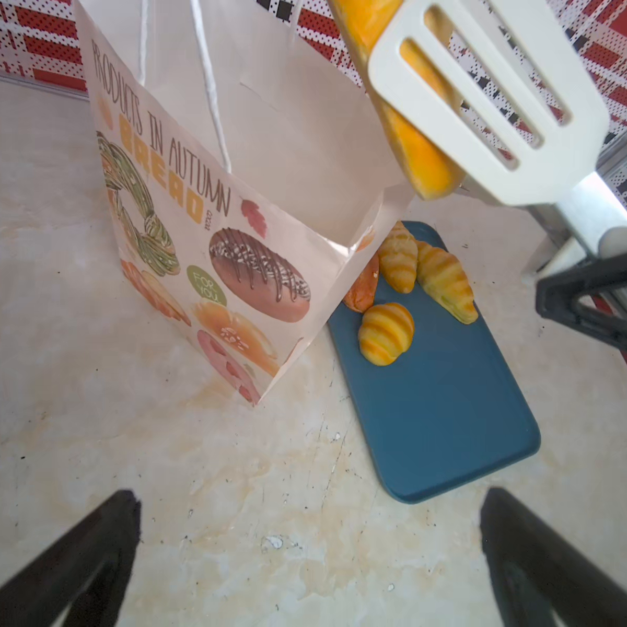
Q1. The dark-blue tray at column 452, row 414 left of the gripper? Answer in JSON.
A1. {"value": false}

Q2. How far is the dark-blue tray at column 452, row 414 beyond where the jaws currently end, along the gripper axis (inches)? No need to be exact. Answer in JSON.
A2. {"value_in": 12}

